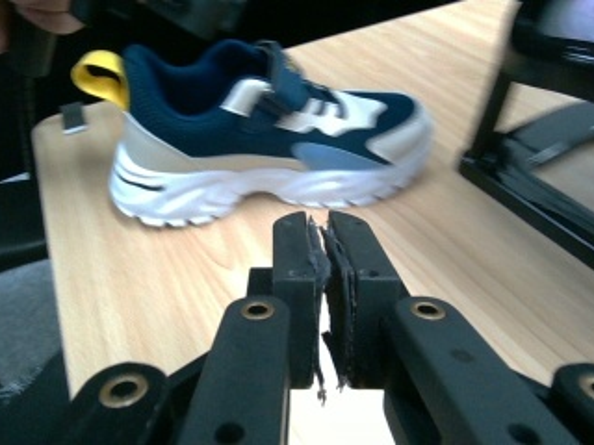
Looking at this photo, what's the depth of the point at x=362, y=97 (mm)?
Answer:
285 millimeters
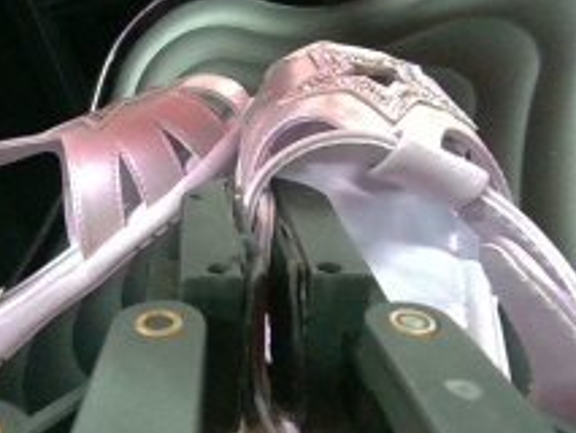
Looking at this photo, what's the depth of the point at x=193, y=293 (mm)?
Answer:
77 millimeters
